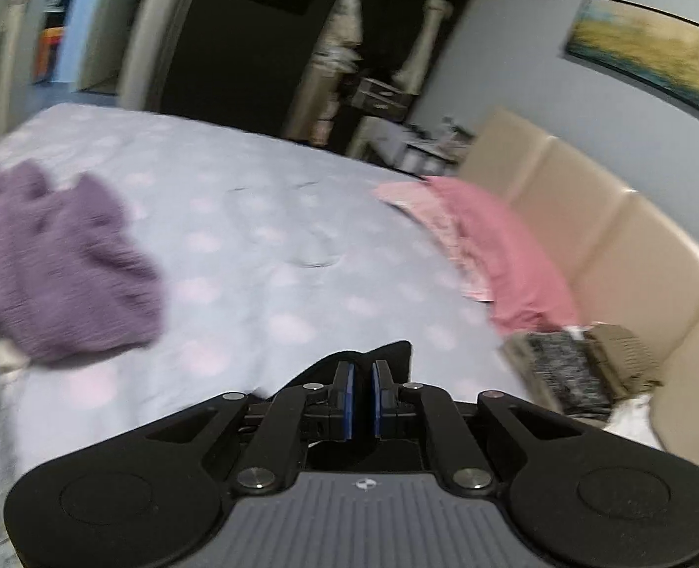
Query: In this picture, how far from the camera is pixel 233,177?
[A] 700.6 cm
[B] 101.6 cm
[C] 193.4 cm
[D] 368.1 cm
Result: B
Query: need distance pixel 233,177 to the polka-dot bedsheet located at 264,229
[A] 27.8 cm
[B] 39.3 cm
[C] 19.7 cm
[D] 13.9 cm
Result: A
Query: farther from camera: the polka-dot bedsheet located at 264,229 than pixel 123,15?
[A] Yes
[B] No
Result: B
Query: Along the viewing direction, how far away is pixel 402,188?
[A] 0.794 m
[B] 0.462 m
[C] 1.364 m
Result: C
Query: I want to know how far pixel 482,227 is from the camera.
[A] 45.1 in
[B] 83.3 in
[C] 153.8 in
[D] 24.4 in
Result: A
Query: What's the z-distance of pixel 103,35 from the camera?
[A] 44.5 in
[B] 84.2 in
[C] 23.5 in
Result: B
